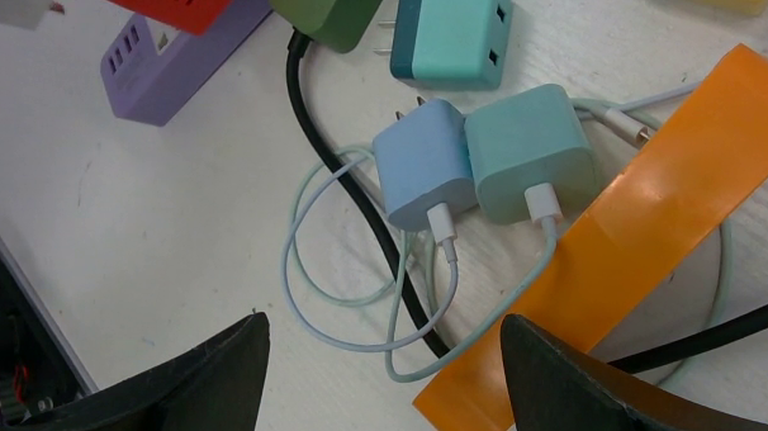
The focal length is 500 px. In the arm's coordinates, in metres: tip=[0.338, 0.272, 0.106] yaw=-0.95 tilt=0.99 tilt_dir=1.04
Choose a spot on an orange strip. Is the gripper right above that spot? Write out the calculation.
Orange strip: at (721, 145)
Spot straight below the gripper: (493, 305)
Gap right in the picture ≈ 0.087 m
Gap up in the picture ≈ 0.052 m
Picture right, in the arm's axes = (cos(yaw), sin(yaw)) = (cos(-0.95), sin(-0.95)) = (0.582, -0.813)
Picture up, in the arm's axes = (-sin(yaw), cos(yaw)) = (0.813, 0.582)
Move = gap right * picture right + gap up * picture up = 0.087 * (0.582, -0.813) + 0.052 * (0.813, 0.582) = (0.093, -0.040) m
New position = tip + move = (0.338, 0.272) + (0.093, -0.040) = (0.431, 0.232) m
Distance to move = sqrt(0.093^2 + (-0.040)^2) = 0.101 m
Lined up (within 0.02 m)? 0.101 >= 0.02, so no
